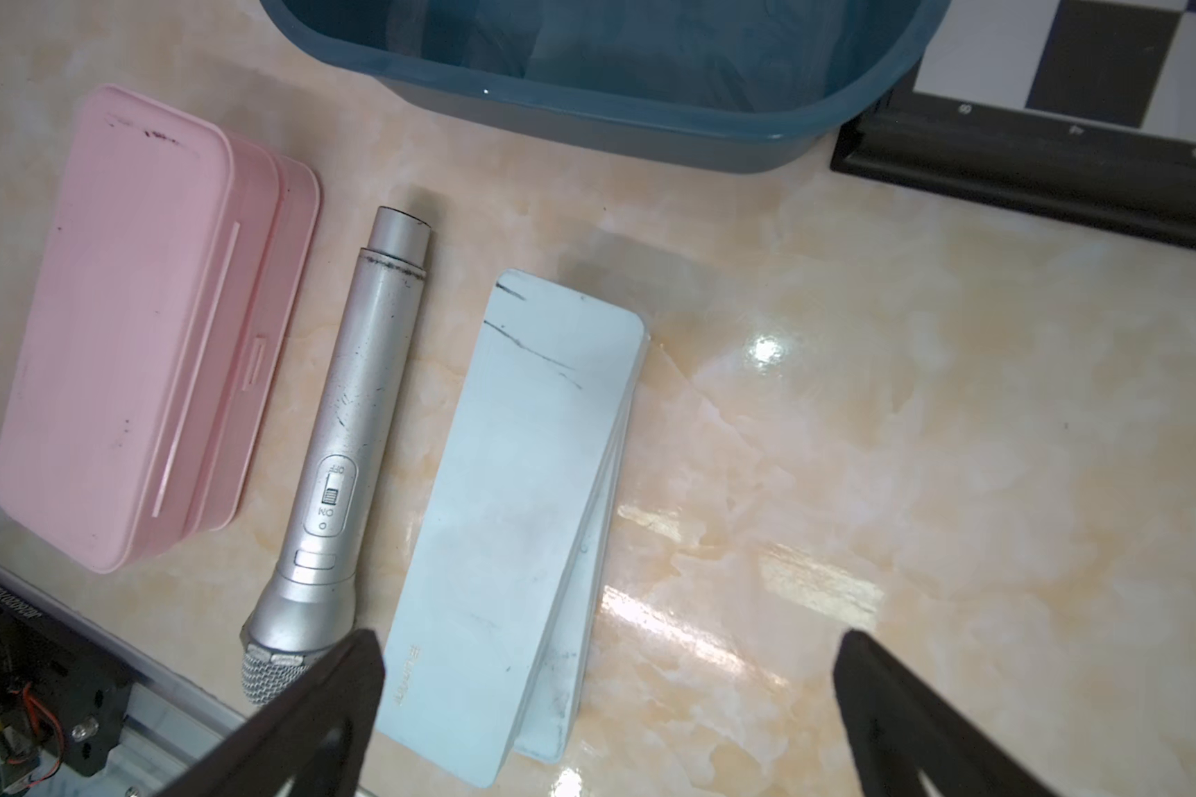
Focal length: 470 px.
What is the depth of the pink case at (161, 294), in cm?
20.2
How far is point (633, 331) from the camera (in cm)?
17.6
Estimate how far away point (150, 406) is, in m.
0.208
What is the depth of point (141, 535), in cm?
21.8
